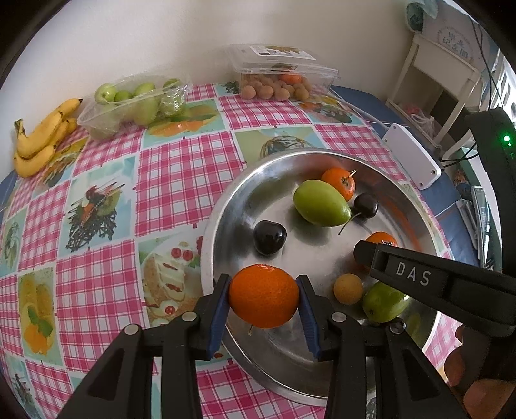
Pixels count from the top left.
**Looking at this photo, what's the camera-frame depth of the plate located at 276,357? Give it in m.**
0.120 meters

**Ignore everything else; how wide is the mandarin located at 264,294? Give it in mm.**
37 millimeters

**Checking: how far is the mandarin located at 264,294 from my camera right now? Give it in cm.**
9.1 centimeters

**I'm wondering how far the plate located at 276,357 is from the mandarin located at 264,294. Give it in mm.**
69 millimeters

